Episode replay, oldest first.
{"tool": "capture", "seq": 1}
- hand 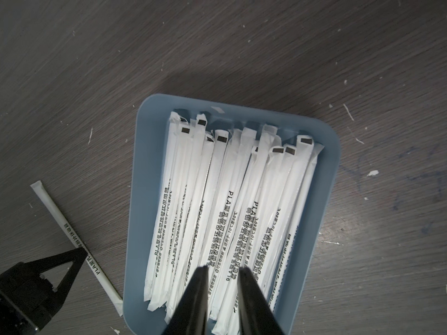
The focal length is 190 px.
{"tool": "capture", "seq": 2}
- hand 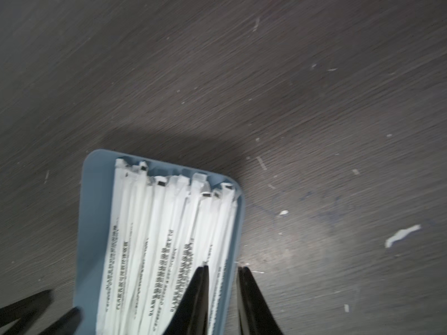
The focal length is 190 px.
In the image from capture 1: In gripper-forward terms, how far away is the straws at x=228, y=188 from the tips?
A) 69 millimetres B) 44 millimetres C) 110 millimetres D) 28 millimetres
C
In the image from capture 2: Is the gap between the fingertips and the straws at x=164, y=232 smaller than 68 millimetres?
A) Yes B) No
B
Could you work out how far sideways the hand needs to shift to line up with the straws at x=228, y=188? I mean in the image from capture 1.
Left: 1 millimetre.
